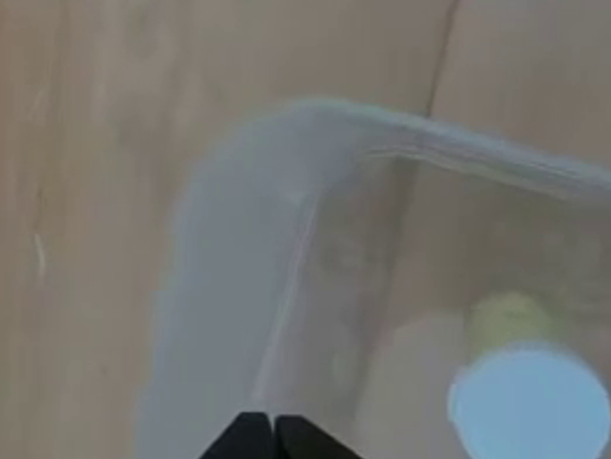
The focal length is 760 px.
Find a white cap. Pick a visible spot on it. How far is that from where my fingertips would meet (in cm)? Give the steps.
Where the fingertips would meet: at (281, 458), depth ≈ 11.0 cm
White cap: at (525, 401), depth ≈ 13.9 cm
Forward = object depth − fingertip depth = 13.9 − 11.0 = 2.9 cm
Right of the fingertips ≈ 4.8 cm
Down from the fingertips ≈ -0.5 cm
Distance = √(forward² + right² + down²) = √(2.9² + 4.8² + (-0.5)²) = 5.6 cm
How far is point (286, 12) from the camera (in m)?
0.20
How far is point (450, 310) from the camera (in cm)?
20.4
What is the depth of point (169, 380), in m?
0.23
